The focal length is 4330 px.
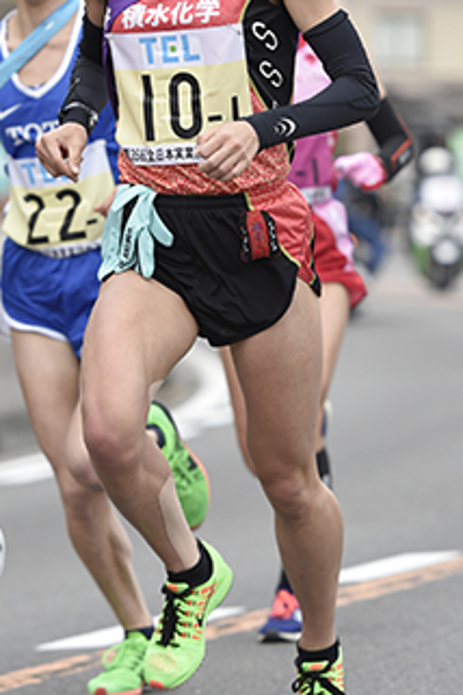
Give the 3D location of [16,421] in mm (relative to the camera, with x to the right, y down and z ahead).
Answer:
(-1315, 449, 26510)

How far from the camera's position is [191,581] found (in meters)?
10.3

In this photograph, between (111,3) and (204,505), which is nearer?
(111,3)

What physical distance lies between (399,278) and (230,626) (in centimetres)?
4880

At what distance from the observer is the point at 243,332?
9602mm

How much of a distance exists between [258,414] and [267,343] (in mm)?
211

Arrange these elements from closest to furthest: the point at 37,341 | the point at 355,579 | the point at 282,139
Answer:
the point at 282,139, the point at 37,341, the point at 355,579

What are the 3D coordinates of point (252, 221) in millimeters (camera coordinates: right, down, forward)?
(45, -277, 9560)

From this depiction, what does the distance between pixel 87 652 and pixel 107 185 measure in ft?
5.19

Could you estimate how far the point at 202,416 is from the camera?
25856 millimetres

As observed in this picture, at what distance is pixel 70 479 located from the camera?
1161 cm

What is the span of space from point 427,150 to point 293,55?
132ft

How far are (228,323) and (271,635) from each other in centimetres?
353

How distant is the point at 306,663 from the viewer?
10183 millimetres

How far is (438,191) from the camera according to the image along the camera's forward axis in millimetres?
48582

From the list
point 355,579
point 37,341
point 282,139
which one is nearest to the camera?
point 282,139

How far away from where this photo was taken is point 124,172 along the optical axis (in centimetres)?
989

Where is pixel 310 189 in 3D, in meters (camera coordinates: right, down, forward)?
(0.25, -0.50, 13.62)

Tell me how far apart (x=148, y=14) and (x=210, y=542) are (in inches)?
306

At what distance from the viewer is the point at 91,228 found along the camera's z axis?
12056 mm

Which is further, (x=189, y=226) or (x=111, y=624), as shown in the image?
(x=111, y=624)

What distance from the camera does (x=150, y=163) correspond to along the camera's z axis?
9.69m

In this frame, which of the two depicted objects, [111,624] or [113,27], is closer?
[113,27]
